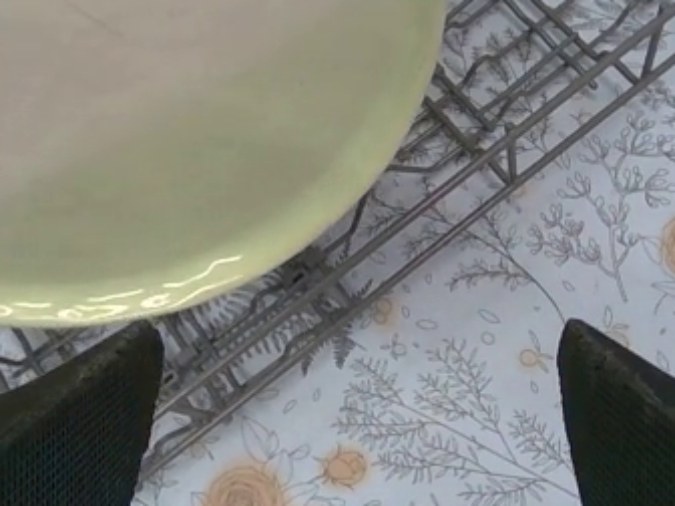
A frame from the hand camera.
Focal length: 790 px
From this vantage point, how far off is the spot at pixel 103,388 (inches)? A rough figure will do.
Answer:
Roughly 5 in
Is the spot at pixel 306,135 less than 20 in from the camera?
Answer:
Yes
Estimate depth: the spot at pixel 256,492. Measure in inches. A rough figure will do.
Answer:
Roughly 16 in
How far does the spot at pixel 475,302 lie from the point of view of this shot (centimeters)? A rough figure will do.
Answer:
Roughly 41 cm
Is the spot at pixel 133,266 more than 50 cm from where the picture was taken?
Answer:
No
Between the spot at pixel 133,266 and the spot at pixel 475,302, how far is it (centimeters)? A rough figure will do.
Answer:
Roughly 22 cm
